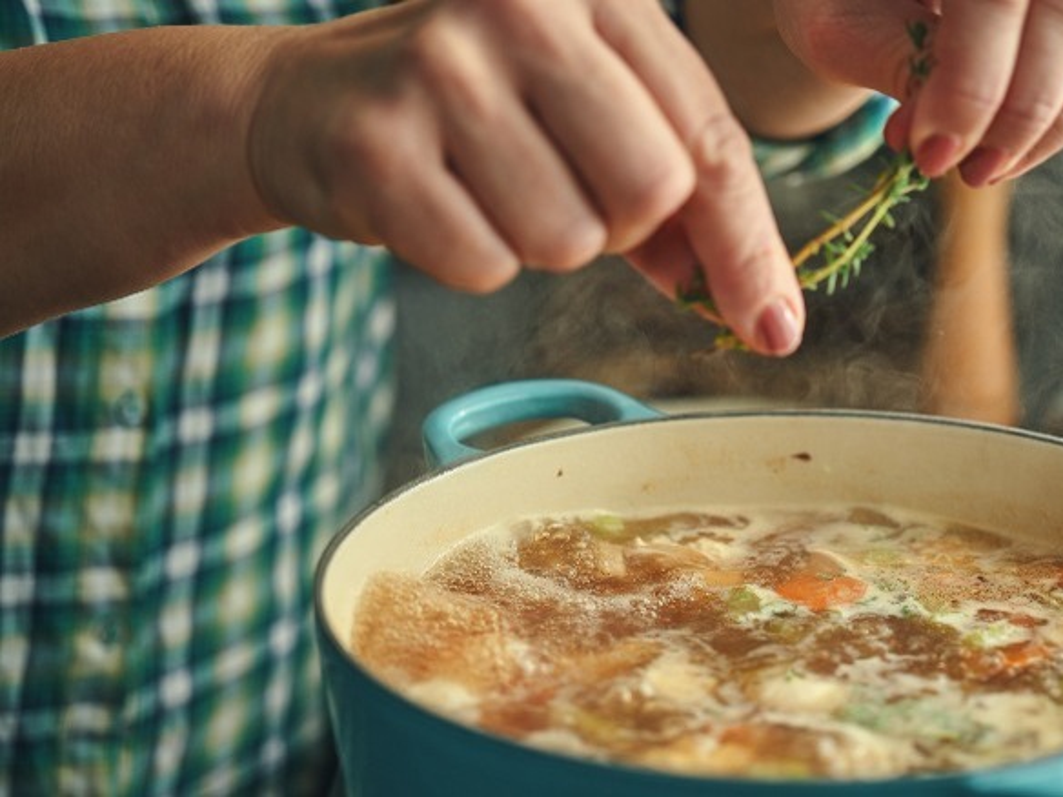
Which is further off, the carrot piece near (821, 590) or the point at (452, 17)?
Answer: carrot piece near (821, 590)
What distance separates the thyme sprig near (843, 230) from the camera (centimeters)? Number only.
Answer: 66
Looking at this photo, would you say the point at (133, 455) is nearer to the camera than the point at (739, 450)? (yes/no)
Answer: no
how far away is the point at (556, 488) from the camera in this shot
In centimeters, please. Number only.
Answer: 71
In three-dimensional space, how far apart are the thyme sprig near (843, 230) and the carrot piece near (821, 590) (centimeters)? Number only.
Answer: 11
